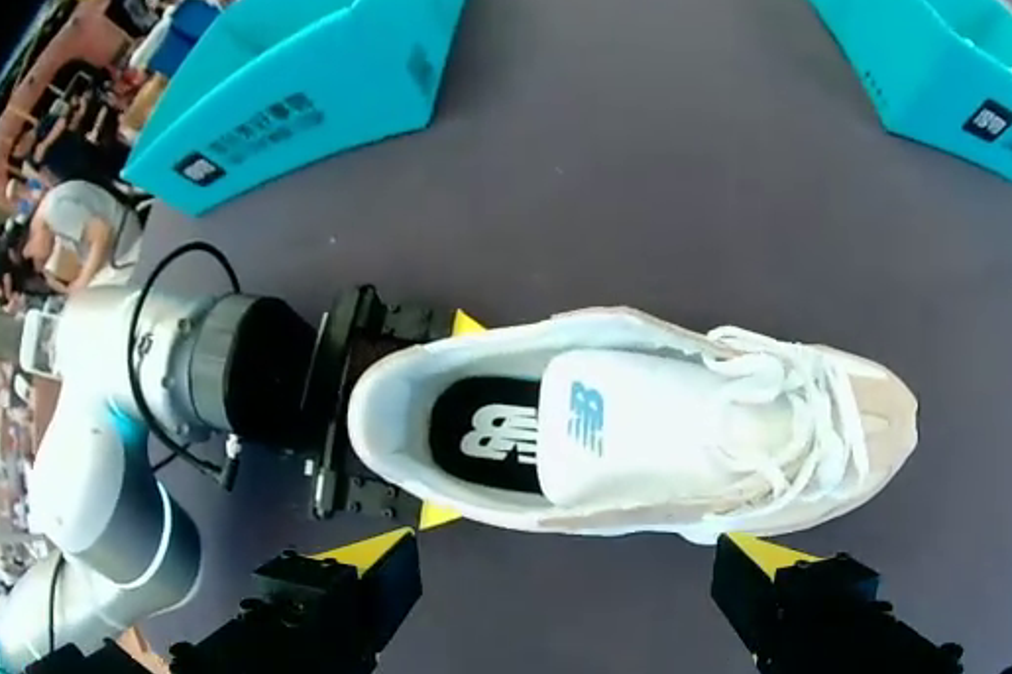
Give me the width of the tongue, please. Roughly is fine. 6 centimeters
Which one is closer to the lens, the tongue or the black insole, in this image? The tongue
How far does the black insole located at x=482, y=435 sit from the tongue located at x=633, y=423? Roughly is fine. 9 centimeters
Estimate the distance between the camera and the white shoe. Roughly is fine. 15 centimeters
